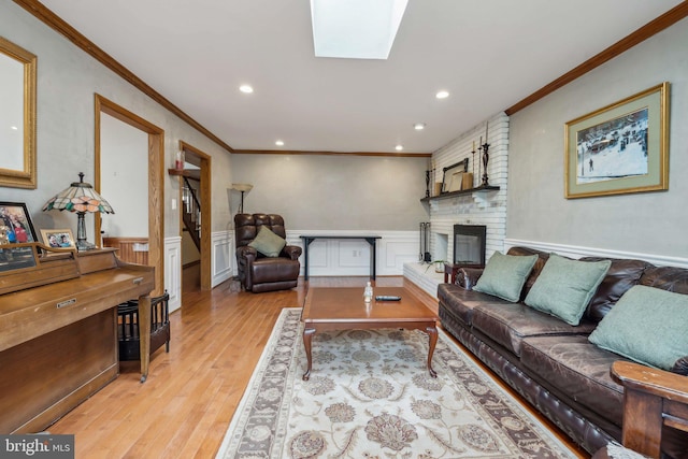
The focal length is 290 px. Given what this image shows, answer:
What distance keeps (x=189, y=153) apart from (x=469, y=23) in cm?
407

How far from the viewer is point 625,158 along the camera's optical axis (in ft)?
7.23

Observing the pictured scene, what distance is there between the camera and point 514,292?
247 centimetres

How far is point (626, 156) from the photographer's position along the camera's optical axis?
2.20m

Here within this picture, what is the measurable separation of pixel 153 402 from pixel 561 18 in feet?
11.7

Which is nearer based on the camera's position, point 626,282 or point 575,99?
point 626,282

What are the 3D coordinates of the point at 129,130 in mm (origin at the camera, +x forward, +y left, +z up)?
(3805, 2789, 1286)

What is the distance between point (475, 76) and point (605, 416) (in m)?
2.63

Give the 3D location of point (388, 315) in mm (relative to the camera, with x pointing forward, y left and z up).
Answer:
(2215, -338, -651)

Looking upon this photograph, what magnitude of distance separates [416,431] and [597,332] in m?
1.16

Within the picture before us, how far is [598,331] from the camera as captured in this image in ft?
5.42

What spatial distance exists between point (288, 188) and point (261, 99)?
2.66 meters

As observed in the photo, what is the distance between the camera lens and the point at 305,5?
5.94 feet

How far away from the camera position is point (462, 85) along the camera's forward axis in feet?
9.43

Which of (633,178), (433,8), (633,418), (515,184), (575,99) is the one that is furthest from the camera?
(515,184)

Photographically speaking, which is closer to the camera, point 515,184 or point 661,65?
point 661,65

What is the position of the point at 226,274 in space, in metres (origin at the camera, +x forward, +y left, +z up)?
(5.39, 2.17, -0.83)

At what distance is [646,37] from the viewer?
2.03m

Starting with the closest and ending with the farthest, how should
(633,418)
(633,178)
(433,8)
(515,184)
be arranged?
(633,418), (433,8), (633,178), (515,184)

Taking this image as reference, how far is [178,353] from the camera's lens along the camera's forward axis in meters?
2.48

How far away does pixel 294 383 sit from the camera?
2.03 metres

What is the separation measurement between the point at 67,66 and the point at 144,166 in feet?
6.10
